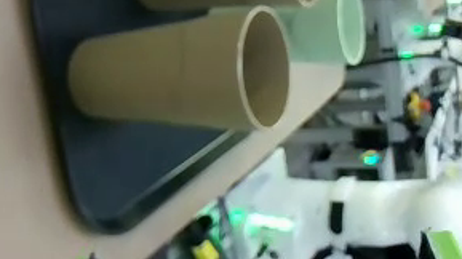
If this photo were flipped top-to-bottom, would the tan cup at (213,71) be to the left or right of the mint cup at (326,27)? Answer in JSON.
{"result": "left"}

Suppose a toy car drives from the mint cup at (326,27) straight to the photo's right side. Does it have to cross the middle of the photo? Answer in JSON.
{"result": "no"}

If you read the image row by row starting at the bottom edge, which of the tan cup at (213,71) or the mint cup at (326,27) comes up first? Answer in JSON.
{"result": "the tan cup"}

